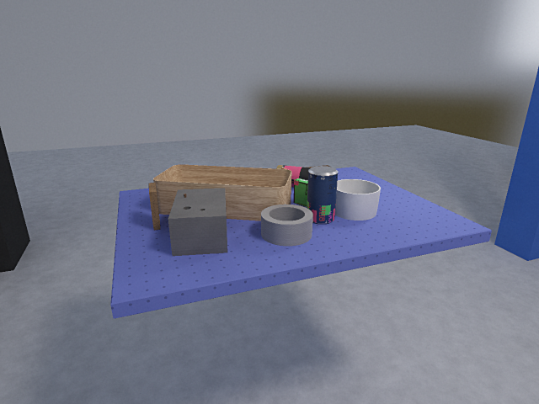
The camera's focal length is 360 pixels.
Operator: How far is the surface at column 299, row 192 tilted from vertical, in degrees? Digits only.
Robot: 0
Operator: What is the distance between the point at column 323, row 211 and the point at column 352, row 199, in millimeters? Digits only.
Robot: 76
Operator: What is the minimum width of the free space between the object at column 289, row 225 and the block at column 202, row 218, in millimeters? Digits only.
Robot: 73
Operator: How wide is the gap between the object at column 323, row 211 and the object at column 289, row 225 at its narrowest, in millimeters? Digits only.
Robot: 28
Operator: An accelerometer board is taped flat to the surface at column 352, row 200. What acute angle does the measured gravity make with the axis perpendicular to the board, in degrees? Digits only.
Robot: 89
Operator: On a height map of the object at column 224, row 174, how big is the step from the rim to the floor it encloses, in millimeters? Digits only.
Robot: 84
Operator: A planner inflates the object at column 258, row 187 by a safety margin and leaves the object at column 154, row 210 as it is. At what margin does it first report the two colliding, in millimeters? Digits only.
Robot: 25
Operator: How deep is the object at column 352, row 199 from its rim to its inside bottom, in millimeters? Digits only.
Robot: 58
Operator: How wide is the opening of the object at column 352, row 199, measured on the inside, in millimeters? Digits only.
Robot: 109
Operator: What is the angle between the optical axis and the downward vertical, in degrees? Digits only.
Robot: 69
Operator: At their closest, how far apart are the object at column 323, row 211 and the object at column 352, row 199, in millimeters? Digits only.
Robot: 10
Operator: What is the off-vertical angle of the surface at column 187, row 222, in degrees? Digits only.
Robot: 0
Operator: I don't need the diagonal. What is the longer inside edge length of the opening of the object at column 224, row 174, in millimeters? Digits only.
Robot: 319
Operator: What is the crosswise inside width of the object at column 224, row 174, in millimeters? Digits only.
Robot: 146
